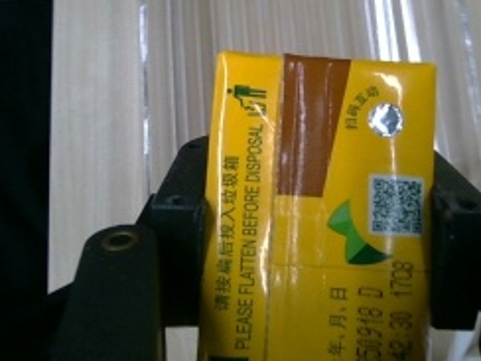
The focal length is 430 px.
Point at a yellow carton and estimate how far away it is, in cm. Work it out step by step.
Position in the image: (322, 160)
Endpoints: (209, 210), (427, 219)
Span in the image = sqrt((427 - 209)^2 + (219 - 210)^2) = 218 px
Physical span ≈ 3.9 cm
Depth = focal length * physical span / span in the image = 430 * 3.9 / 218 = 7.7 cm
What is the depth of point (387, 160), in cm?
7.7
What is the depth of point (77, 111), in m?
0.262
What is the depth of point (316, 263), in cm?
7.5
